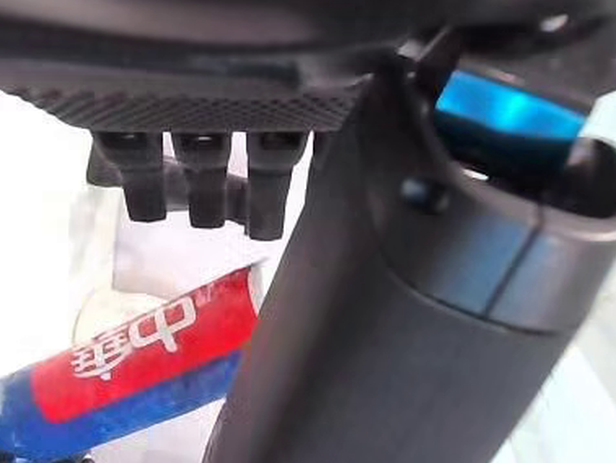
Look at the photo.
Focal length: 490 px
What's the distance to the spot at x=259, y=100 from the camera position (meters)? Approximately 0.069 m.
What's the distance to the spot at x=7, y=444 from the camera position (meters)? Approximately 0.157 m.
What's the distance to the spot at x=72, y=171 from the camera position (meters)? Approximately 0.542 m.
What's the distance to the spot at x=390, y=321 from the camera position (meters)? Approximately 0.057 m.
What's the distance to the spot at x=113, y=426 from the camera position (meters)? Approximately 0.153 m.
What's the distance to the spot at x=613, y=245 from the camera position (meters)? Approximately 0.053 m.
